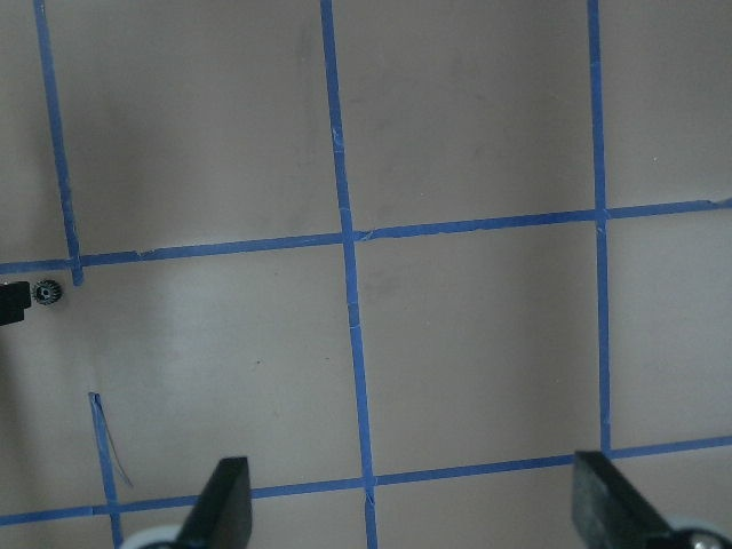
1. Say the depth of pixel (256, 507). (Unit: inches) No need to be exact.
About 20 in
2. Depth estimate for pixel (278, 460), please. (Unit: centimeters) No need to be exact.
About 51 cm
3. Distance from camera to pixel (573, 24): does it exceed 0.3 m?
Yes
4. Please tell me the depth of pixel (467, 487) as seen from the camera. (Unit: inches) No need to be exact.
About 21 in
